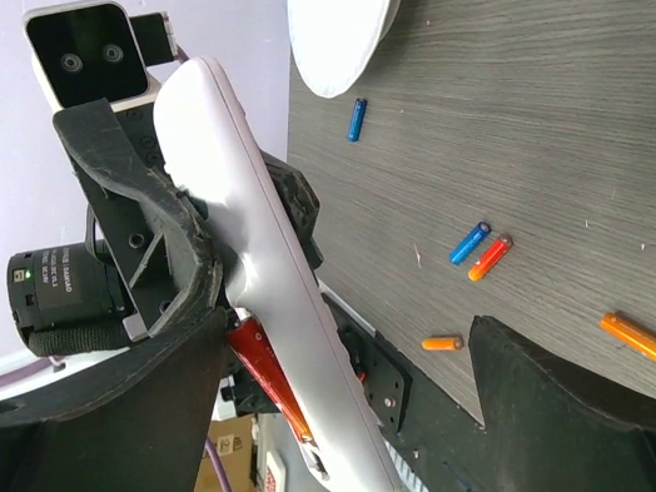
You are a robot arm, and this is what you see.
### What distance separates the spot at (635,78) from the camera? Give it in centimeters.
23.7 centimeters

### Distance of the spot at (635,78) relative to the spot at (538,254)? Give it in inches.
4.4 inches

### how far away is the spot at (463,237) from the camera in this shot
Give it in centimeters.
36.3 centimeters

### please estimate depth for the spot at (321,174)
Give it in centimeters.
57.9 centimeters

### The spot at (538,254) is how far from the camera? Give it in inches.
11.8 inches

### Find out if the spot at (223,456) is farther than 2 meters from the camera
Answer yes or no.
no

